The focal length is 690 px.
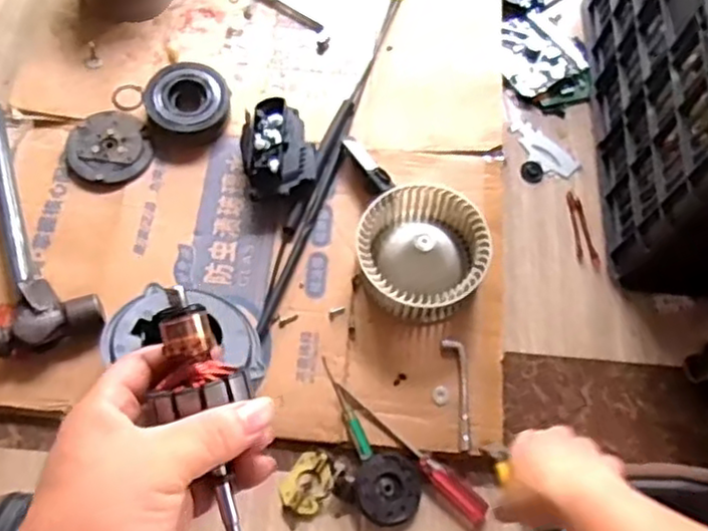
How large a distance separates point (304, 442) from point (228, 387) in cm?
44.2

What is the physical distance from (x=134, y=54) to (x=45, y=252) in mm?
309

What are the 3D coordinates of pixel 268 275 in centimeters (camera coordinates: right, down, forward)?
(-10.1, 1.2, 81.4)

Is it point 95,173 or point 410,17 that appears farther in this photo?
point 410,17

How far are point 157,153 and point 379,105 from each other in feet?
0.966

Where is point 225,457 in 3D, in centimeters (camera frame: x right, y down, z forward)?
(-5.4, 8.1, 29.3)

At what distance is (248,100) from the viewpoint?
2.967ft

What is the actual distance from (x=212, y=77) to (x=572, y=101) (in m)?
0.490

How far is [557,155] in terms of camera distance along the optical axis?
0.926 m

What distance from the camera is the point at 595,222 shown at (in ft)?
2.900

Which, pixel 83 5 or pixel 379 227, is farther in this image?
pixel 83 5

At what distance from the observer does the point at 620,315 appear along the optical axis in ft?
2.773

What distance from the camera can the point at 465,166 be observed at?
863 mm

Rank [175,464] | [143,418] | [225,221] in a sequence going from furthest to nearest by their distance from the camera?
[225,221] → [143,418] → [175,464]

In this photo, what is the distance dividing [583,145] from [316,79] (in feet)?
1.214

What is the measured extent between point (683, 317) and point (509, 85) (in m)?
0.373

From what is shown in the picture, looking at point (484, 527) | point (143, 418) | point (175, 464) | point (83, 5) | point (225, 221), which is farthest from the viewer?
point (83, 5)

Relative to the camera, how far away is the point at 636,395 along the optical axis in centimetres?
80.7

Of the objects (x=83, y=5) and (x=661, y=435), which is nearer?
(x=661, y=435)

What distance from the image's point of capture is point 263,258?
823mm

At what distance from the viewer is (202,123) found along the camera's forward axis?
0.859 metres

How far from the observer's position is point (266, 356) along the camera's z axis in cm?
77.1

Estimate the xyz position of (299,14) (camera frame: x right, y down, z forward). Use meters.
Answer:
(-0.078, -0.359, 0.978)
